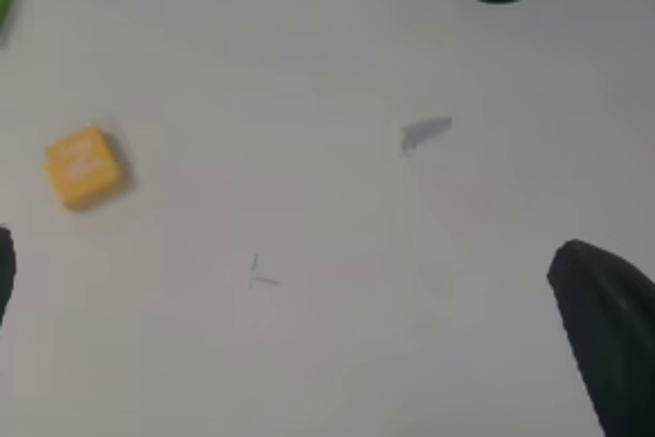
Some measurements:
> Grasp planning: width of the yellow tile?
~3 cm
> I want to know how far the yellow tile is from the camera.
~35 cm
